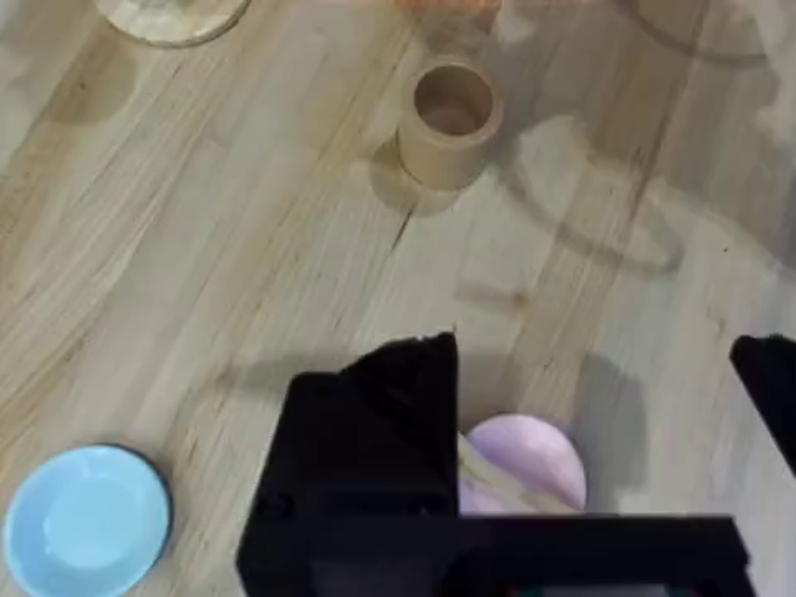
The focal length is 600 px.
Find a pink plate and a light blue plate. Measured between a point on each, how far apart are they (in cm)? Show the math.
Pink plate: at (539, 451), depth ~ 34.5 cm
Light blue plate: at (87, 518), depth ~ 31.5 cm
Difference in the image plane ~ 24.2 cm
Depth difference = 34.5 - 31.5 = 3.0 cm
Total distance = sqrt(difference in the image plane**2 + depth difference**2) = sqrt(24.2**2 + 3.0**2) = 24.4 cm
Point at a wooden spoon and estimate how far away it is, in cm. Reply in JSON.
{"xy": [498, 481], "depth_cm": 33.4}
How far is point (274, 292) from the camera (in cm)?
35.5
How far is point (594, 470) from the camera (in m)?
0.35
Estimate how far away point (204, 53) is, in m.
0.38
